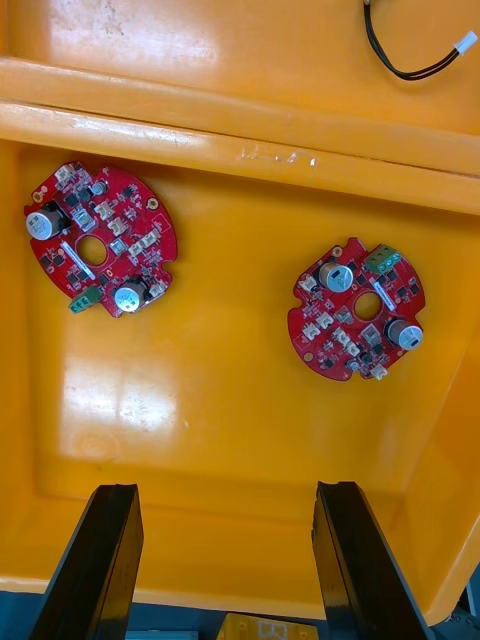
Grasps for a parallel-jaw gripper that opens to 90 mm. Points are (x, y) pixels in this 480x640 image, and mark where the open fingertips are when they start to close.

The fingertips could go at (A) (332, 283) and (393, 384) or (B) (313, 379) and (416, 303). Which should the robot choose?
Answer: B

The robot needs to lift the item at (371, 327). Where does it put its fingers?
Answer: [[311, 376], [422, 294]]

